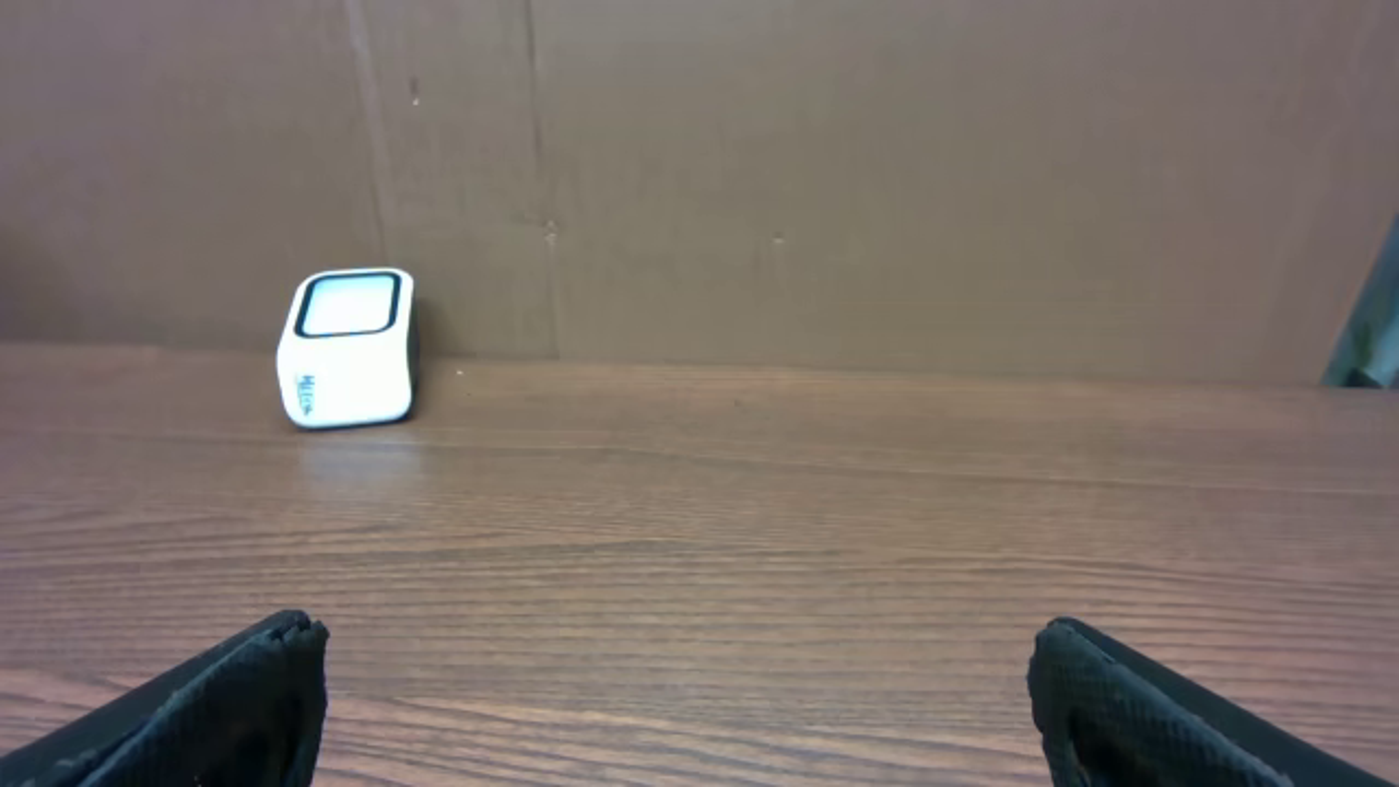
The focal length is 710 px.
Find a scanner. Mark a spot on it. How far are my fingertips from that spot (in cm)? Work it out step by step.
Where the fingertips would meet: at (691, 650), depth ≈ 9.5 cm
Scanner: at (353, 348), depth ≈ 50.9 cm
Forward = object depth - fingertip depth = 50.9 - 9.5 = 41.4 cm
Right of the fingertips ≈ -24.5 cm
Down from the fingertips ≈ -6.5 cm
Distance = √(forward² + right² + down²) = √(41.4² + (-24.5)² + (-6.5)²) = 48.5 cm
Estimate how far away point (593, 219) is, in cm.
58.9
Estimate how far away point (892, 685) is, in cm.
31.8
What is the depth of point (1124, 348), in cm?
59.3
